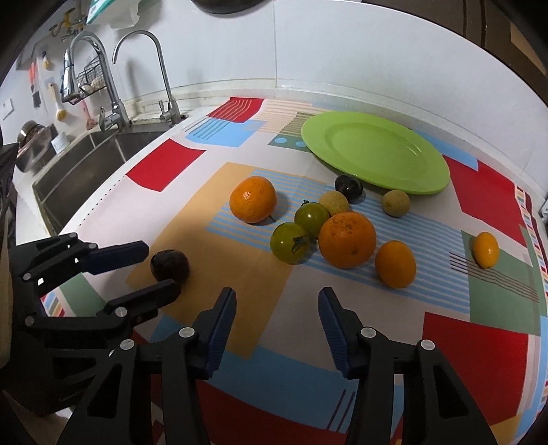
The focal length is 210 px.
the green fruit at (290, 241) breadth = 3 cm
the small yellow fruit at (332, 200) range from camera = 17 cm
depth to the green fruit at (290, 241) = 14 cm
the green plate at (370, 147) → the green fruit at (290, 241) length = 21 cm
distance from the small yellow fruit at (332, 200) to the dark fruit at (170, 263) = 13 cm
